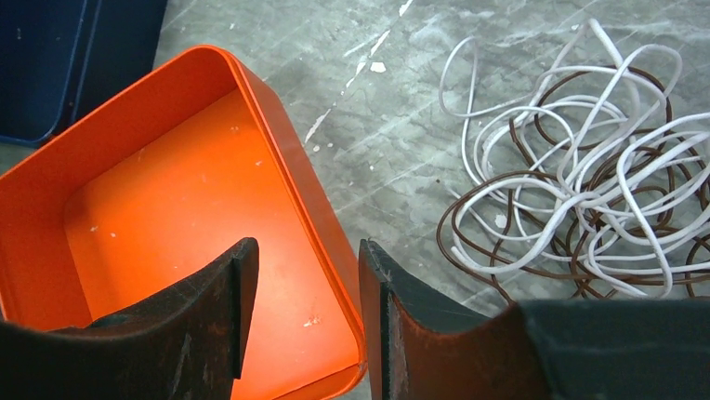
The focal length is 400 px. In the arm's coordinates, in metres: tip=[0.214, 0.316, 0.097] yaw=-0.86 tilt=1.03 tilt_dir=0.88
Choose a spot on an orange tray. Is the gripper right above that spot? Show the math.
Orange tray: pixel (177, 175)
Spot straight below the gripper: (331, 250)
Offset right in the image ≈ -0.118 m
Offset up in the image ≈ 0.050 m
Image right, in the arm's axes = (cos(yaw), sin(yaw)) = (cos(-0.86), sin(-0.86)) = (0.652, -0.758)
Image up, in the arm's axes = (-sin(yaw), cos(yaw)) = (0.758, 0.652)
Move = offset right × image right + offset up × image up = -0.118 × (0.652, -0.758) + 0.050 × (0.758, 0.652) = (-0.039, 0.122) m
Goal = tip + move = (0.214, 0.316) + (-0.039, 0.122) = (0.175, 0.438) m
Distance to move = √((-0.039)² + 0.122²) = 0.128 m
Lined up (within 0.02 m)? 0.128 ≥ 0.02, so no
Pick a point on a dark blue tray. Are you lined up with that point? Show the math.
Dark blue tray: pixel (38, 45)
Spot straight below the gripper: (331, 250)
Offset right in the image ≈ -0.250 m
Offset up in the image ≈ 0.161 m
Image right, in the arm's axes = (cos(yaw), sin(yaw)) = (cos(-0.86), sin(-0.86)) = (0.652, -0.758)
Image up, in the arm's axes = (-sin(yaw), cos(yaw)) = (0.758, 0.652)
Move = offset right × image right + offset up × image up = -0.250 × (0.652, -0.758) + 0.161 × (0.758, 0.652) = (-0.041, 0.294) m
Goal = tip + move = (0.214, 0.316) + (-0.041, 0.294) = (0.173, 0.610) m
Distance to move = √((-0.041)² + 0.294²) = 0.297 m
Lined up (within 0.02 m)? 0.297 ≥ 0.02, so no
